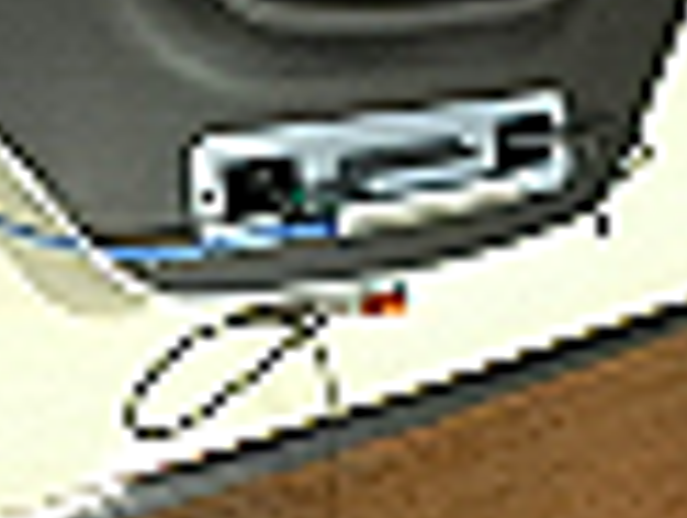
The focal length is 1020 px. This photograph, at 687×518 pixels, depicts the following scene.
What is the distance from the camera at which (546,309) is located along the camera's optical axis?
109.9 centimetres

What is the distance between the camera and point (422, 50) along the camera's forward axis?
0.518 metres

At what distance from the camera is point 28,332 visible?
0.817m

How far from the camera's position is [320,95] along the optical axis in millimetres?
495

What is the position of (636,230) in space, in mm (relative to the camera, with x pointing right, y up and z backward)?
(330, 32, -1125)

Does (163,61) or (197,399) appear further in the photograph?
(197,399)

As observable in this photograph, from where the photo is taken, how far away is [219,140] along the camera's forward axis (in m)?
0.476

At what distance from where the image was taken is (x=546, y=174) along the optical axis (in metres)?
0.570

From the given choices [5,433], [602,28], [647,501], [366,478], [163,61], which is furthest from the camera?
[647,501]

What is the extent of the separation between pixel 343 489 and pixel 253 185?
1.913 feet

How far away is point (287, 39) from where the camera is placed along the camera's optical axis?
0.478 meters

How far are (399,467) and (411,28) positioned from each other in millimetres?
637

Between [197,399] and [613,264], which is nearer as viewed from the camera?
[197,399]

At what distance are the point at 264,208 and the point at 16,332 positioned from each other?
39.0 centimetres

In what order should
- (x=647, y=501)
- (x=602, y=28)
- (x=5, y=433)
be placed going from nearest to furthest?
(x=602, y=28) < (x=5, y=433) < (x=647, y=501)

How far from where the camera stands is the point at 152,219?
18.54 inches

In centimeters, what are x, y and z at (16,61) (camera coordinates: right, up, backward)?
(-13.3, 8.2, -43.2)

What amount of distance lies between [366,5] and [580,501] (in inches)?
33.66

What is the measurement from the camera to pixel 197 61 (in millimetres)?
463

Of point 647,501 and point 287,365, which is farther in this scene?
point 647,501

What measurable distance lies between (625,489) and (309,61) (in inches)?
34.97

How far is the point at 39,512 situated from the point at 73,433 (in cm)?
7.2

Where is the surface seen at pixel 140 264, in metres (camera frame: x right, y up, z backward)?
(-0.090, -0.002, -0.472)
